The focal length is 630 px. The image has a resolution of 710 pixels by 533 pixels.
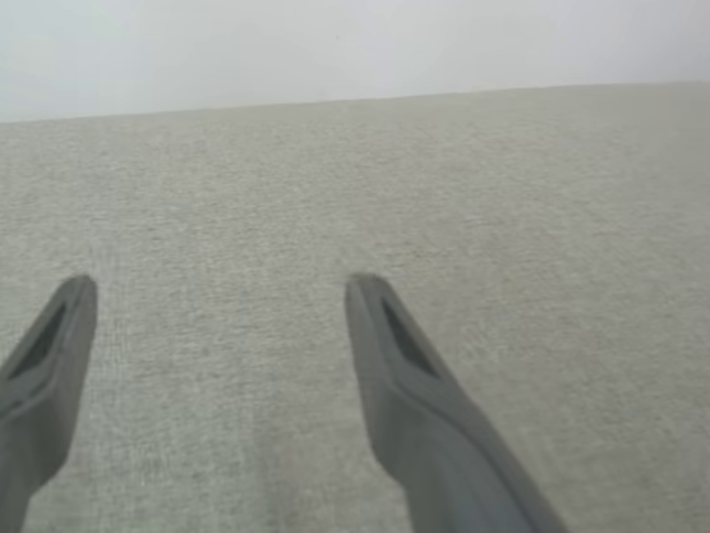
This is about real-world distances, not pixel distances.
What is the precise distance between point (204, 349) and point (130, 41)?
0.395 m

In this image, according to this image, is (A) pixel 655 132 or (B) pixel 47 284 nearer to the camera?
(B) pixel 47 284

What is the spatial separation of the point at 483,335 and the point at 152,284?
0.356ft

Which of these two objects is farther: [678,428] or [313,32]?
[313,32]

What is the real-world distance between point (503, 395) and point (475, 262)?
62mm

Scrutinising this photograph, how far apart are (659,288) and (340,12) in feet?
1.291

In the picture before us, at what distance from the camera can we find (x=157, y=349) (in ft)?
0.588

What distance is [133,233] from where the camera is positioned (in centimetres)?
22.5

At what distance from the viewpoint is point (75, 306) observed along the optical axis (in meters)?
0.091

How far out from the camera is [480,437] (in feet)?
0.259

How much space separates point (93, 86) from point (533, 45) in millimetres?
410

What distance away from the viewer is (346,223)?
0.250 m

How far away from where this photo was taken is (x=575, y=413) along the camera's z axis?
0.627 ft

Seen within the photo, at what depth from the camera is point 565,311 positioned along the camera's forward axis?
225 millimetres

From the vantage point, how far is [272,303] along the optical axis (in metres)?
0.203

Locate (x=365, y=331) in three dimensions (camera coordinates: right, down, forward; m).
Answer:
(0.002, 0.010, 0.099)

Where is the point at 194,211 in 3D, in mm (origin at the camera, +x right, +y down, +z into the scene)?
(-63, -22, 243)

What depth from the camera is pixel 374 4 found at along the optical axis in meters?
0.552

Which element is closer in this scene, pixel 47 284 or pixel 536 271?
pixel 47 284

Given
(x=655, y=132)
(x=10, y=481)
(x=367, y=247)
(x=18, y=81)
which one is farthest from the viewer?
(x=18, y=81)

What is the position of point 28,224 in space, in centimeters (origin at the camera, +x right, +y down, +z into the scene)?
(-12.5, -1.7, 22.1)

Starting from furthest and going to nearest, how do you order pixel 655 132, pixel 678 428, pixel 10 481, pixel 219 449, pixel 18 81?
1. pixel 18 81
2. pixel 655 132
3. pixel 678 428
4. pixel 219 449
5. pixel 10 481

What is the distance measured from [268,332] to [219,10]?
0.396 meters
